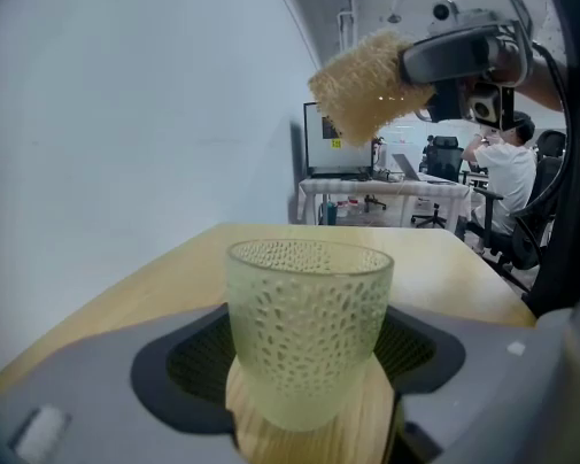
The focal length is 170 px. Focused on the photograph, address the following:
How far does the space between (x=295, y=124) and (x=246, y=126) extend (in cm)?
66.3

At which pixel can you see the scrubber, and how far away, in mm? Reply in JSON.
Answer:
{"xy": [365, 85], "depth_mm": 77}

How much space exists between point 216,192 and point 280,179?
511 millimetres

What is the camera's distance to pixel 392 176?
0.909m

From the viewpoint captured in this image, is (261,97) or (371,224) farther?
(371,224)

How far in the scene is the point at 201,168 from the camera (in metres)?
0.425

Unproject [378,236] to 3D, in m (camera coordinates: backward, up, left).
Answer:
(-0.341, -0.011, -0.188)

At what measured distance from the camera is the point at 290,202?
3.681 feet

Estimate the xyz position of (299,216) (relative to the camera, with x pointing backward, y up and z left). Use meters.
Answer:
(-1.065, 0.096, -0.056)

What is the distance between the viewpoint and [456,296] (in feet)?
0.519

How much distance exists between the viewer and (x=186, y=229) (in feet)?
1.328

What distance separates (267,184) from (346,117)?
0.736 metres

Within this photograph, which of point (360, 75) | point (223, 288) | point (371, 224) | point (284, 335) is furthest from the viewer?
point (371, 224)

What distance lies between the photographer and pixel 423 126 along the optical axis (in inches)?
112.08

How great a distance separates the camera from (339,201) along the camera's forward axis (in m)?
2.507

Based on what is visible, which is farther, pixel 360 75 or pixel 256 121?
pixel 256 121

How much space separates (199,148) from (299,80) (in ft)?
4.017

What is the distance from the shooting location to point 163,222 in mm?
339

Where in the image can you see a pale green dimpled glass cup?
(306,329)

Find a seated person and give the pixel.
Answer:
(504, 171)
